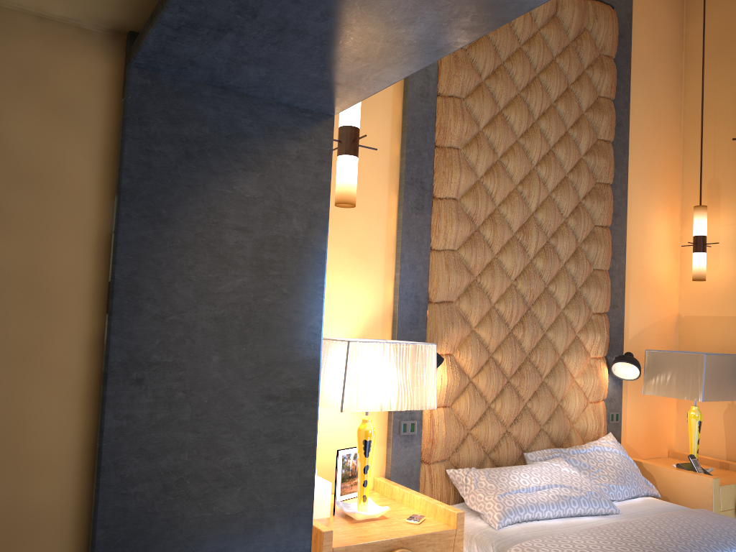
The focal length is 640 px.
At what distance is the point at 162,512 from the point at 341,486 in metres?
1.62

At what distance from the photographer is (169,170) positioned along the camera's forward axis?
1.63 m

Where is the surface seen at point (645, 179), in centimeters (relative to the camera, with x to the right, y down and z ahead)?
(202, -80, 466)

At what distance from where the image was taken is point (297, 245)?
1812 millimetres

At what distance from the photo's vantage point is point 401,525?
2797 mm

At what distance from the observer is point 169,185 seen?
5.34 ft

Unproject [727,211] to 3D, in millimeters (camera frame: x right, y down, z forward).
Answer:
(2574, -557, 4568)

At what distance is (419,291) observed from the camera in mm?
3503

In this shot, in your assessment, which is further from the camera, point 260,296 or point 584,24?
point 584,24

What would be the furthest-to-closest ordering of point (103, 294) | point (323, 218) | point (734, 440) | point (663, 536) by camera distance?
point (734, 440) → point (663, 536) → point (323, 218) → point (103, 294)

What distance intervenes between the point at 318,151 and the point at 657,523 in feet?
8.13

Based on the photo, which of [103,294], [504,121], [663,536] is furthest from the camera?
[504,121]

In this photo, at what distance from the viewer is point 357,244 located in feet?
11.0

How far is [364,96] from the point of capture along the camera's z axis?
1.71 meters

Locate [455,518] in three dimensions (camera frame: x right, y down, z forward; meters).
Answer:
(0.38, 1.01, 2.80)

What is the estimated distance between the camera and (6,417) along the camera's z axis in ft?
4.79

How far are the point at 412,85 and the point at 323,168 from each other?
186 cm

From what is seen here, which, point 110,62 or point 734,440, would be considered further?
point 734,440

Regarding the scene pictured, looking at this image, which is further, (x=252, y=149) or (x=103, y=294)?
(x=252, y=149)

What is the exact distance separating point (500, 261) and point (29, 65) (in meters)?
2.82

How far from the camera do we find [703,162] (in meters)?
4.75

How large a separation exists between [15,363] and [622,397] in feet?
12.8

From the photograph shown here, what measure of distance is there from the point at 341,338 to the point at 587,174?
2145 mm
